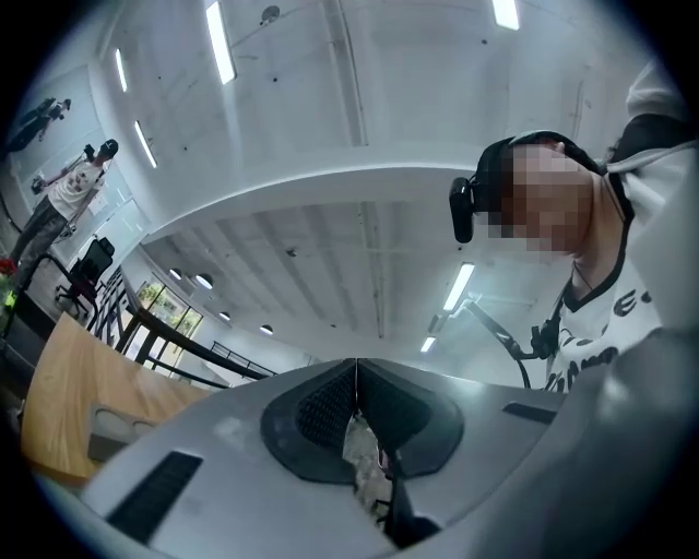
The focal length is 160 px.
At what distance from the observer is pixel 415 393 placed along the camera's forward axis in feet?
0.203

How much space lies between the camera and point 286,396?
0.062 m

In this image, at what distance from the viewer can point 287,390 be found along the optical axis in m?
0.065
